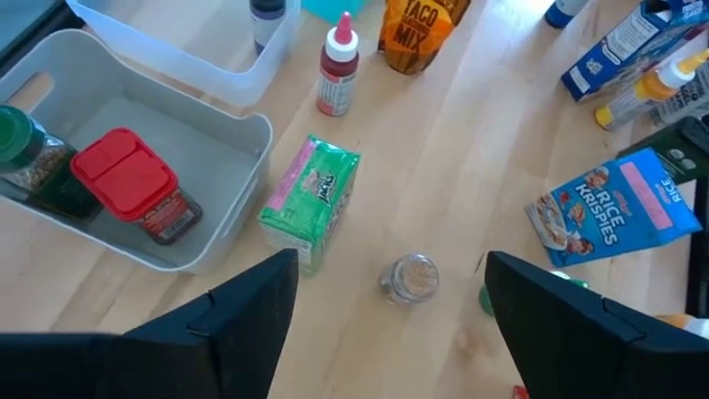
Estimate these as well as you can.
If x runs from the photo's left edge rightward, is the red-capped bottle seen at (338,55)'s x minus the green-lidded jar seen at (36,153)'s x negative?
(1) no
(2) yes
(1) no

If the two vertical halves of the frame changed places, would the green-lidded jar seen at (36,153) be found to the left of the centre line?
(1) yes
(2) no
(2) no

For a person facing the camera, which one is on their left, the red-capped bottle seen at (338,55) or the red-lidded jar seen at (129,177)?
(1) the red-capped bottle
(2) the red-lidded jar
(1) the red-capped bottle

Does the red-lidded jar seen at (129,177) fall inside the left half of the frame?
(1) no
(2) yes
(2) yes

